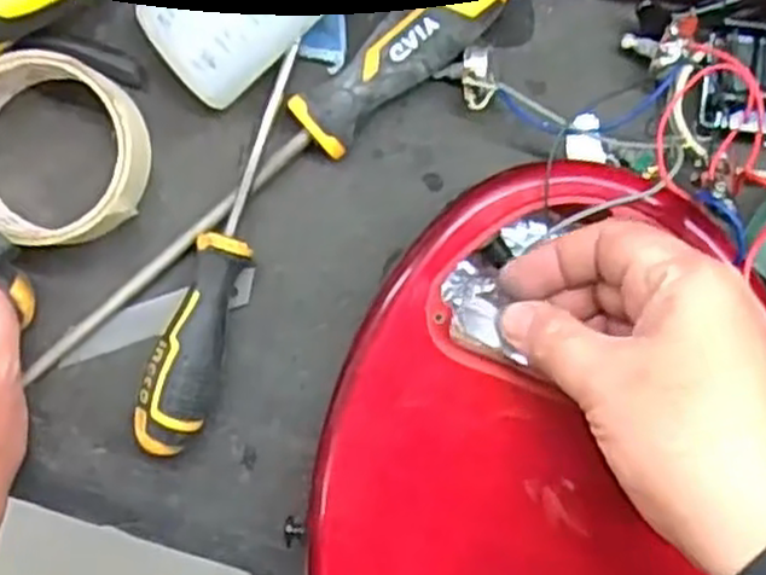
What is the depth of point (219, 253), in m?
0.430
